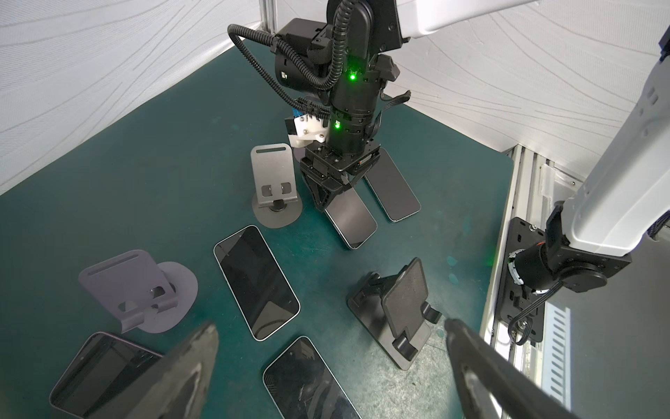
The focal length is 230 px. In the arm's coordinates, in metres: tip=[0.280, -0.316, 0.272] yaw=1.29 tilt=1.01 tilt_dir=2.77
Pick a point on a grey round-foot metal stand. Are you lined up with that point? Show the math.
Grey round-foot metal stand: pixel (274, 170)
Where the gripper would land if it went straight down: (305, 345)
Error right in the image: about -0.058 m
Error up in the image: about 0.205 m
Image right, in the arm's axes = (cos(yaw), sin(yaw)) = (cos(1.29), sin(1.29)) = (0.277, 0.961)
Image up, in the arm's axes = (-sin(yaw), cos(yaw)) = (-0.961, 0.277)
Move = error right * image right + error up * image up = -0.058 * (0.277, 0.961) + 0.205 * (-0.961, 0.277) = (-0.213, 0.001) m
New position = tip + move = (0.280, -0.316) + (-0.213, 0.001) = (0.067, -0.315) m
Length of the move = sqrt((-0.213)^2 + 0.001^2) = 0.213 m
Lined up (within 0.02 m)? 0.213 >= 0.02, so no
